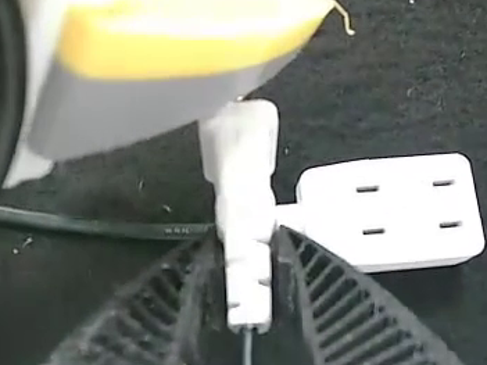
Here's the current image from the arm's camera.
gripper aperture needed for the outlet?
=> Somewhere near 3.1 cm.
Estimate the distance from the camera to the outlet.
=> 17.1 cm or so.
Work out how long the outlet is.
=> I'd guess 5.1 cm.
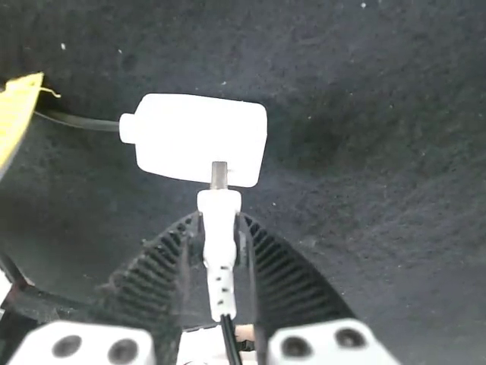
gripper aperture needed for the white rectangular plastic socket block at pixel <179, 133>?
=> Somewhere near 3.6 cm.
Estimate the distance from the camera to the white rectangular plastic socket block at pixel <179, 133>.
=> 13.3 cm or so.
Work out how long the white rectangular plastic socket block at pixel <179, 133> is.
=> I'd guess 5.7 cm.
